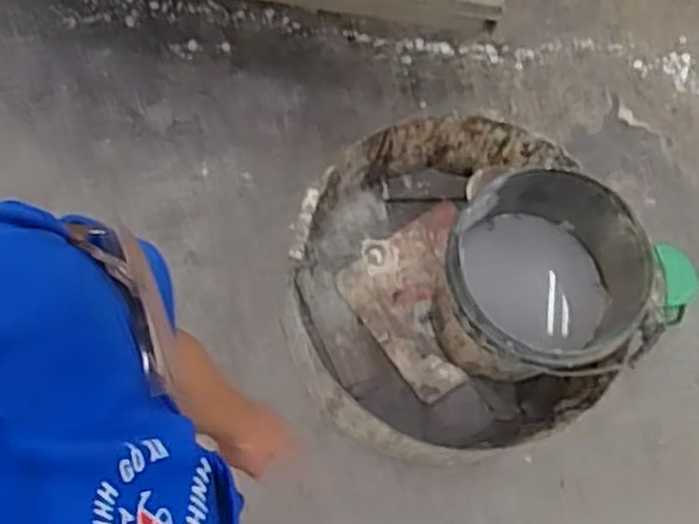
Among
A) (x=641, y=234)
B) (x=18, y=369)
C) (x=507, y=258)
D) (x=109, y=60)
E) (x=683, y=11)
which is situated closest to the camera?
(x=18, y=369)

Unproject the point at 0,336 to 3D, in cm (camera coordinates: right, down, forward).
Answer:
(-11.6, 2.5, 25.9)

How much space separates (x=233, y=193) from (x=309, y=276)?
24.7 centimetres

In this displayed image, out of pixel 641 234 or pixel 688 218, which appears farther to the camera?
pixel 688 218

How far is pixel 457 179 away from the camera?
5.214 feet

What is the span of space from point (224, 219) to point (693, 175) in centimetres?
97.9

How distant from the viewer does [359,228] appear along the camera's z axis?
61.65 inches

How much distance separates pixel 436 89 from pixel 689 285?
0.660 metres

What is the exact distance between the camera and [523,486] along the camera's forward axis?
4.788ft

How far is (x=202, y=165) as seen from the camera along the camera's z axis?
1.592m

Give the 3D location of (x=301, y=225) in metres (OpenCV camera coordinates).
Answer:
(-0.074, -0.057, 1.214)

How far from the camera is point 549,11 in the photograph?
1.778 metres

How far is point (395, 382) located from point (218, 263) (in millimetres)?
404

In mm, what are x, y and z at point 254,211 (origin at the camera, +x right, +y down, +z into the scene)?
(-193, -102, 1601)

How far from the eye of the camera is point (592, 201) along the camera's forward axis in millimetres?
1286

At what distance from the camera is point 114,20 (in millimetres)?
1648

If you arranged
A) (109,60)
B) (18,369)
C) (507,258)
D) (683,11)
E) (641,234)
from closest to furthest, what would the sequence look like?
(18,369) < (641,234) < (507,258) < (109,60) < (683,11)

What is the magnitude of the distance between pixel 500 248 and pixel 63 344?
1176 mm

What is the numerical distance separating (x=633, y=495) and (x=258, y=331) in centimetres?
76.1

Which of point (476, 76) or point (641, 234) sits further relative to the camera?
point (476, 76)

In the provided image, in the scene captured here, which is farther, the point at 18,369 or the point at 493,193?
the point at 493,193

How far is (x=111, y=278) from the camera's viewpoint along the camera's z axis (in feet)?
1.151

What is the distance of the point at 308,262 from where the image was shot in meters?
1.524
